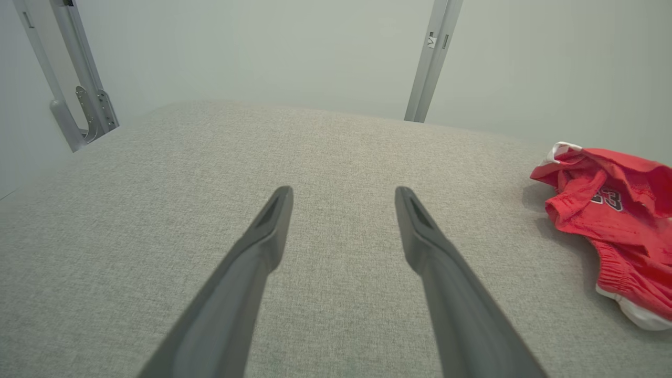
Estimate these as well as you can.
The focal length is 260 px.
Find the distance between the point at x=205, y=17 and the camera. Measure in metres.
0.673m.
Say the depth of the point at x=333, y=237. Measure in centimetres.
The camera is 22.8cm from the point at x=333, y=237.
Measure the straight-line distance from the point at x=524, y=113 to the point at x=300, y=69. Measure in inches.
I'd say 27.3in.
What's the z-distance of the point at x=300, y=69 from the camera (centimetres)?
Close to 73.5cm.
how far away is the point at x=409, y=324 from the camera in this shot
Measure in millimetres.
The camera is 180mm from the point at x=409, y=324.
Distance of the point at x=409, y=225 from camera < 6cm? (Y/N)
N
